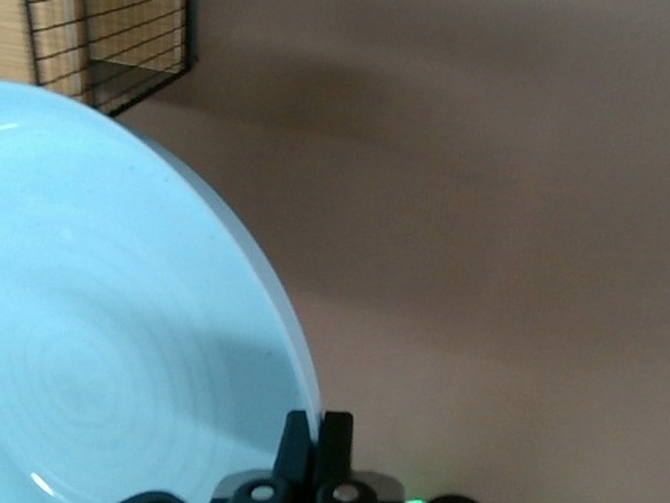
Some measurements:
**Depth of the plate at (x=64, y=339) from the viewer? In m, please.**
0.194 metres.

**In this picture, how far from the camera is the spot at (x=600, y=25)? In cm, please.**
40.2 centimetres.

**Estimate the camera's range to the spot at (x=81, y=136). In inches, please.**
6.4 inches.

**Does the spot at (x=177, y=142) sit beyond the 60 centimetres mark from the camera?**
No.

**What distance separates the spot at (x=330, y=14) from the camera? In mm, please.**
432 millimetres.

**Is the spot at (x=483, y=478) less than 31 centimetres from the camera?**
No.

